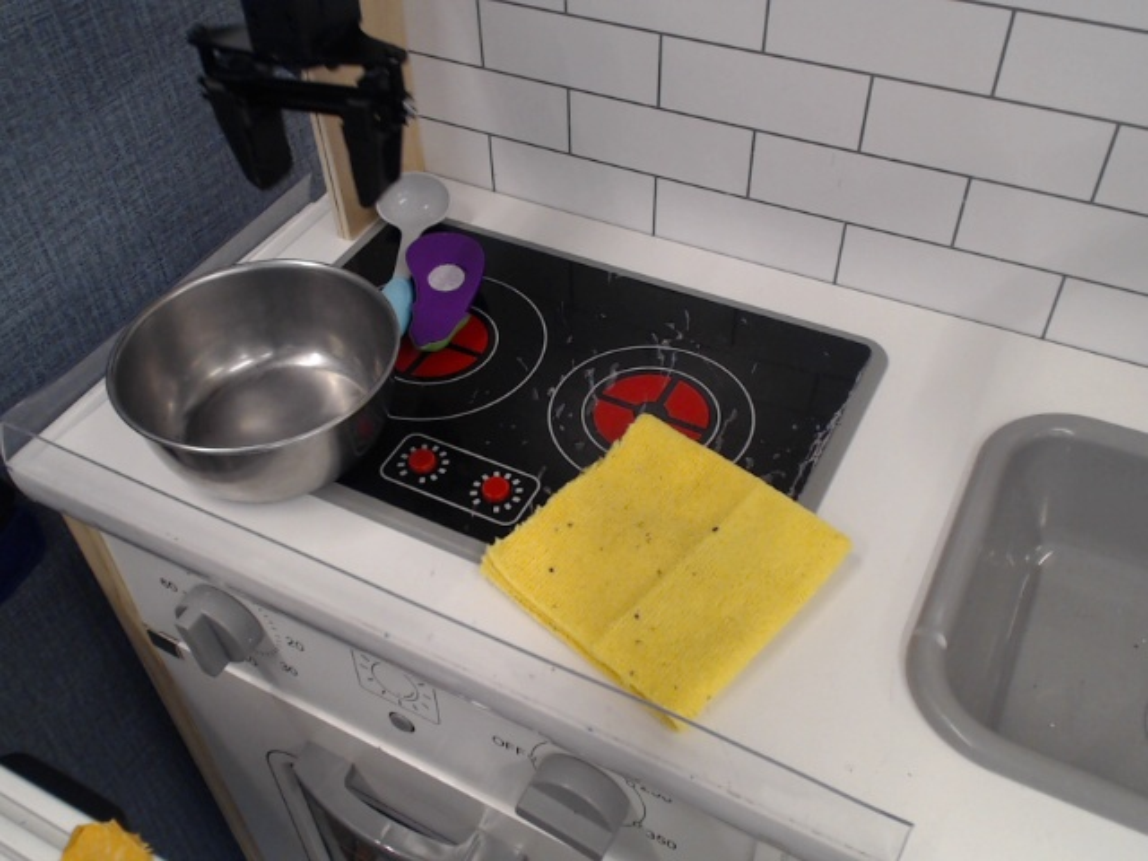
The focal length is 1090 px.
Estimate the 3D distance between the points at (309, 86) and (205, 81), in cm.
5.1
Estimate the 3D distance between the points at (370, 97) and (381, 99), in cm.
0.7
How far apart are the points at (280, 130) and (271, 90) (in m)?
0.035
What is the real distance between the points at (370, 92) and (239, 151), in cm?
7.7
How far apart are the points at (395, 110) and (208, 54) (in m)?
0.091
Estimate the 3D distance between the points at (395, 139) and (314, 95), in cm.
3.8
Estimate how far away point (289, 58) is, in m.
0.445
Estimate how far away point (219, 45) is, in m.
0.459
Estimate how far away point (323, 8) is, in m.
0.446
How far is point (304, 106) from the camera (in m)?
0.468
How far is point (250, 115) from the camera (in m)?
0.479
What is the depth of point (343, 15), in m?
0.460
